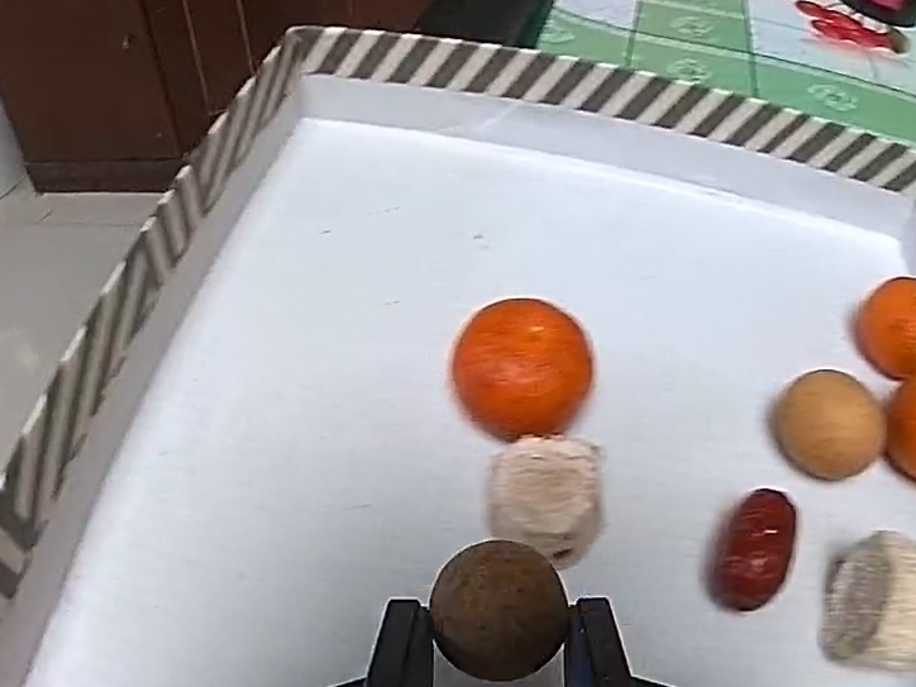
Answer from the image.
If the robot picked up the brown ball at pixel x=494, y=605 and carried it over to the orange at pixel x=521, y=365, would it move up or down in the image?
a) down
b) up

b

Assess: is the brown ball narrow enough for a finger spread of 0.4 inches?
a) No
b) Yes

a

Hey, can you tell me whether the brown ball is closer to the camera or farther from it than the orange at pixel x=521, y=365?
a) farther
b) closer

b

